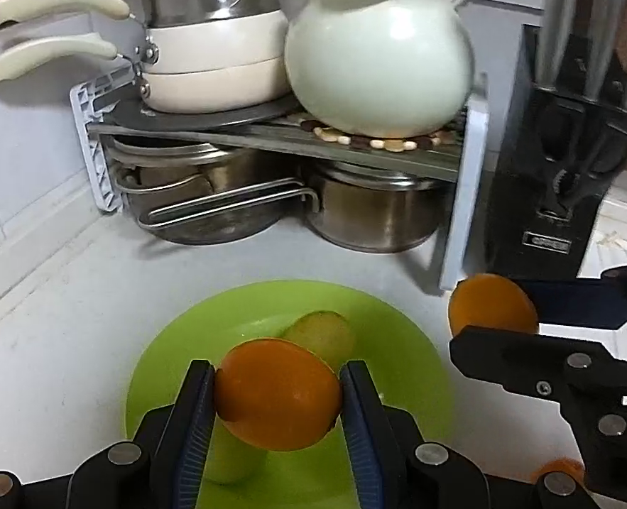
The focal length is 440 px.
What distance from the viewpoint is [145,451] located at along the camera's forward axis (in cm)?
7.7

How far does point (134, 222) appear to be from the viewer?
0.481 meters

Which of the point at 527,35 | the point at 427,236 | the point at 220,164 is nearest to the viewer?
the point at 527,35

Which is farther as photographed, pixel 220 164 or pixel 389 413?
pixel 220 164

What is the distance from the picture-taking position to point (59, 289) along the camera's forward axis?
0.385 metres

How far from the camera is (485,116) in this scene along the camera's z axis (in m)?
0.272

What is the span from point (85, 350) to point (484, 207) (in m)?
0.458

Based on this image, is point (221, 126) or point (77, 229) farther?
point (77, 229)

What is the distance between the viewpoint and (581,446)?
0.278 feet

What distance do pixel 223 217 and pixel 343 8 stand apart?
0.746 ft

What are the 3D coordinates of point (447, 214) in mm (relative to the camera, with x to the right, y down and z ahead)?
(146, -44, 458)

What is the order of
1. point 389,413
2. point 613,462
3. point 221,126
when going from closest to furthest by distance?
point 613,462 < point 389,413 < point 221,126

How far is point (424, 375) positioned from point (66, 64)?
1.518 ft

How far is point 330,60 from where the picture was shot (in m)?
0.290

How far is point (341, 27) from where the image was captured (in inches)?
10.82

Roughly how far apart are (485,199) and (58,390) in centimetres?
49.8

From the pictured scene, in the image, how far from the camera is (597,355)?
0.102 m

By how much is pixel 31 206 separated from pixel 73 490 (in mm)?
441

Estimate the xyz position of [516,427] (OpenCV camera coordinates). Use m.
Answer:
(0.146, 0.121, 0.269)

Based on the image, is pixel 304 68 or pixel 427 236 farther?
pixel 427 236

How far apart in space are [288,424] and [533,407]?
0.256 m

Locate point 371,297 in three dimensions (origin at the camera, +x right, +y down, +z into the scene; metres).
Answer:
(0.047, 0.035, 0.348)

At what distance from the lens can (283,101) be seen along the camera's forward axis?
1.275 ft
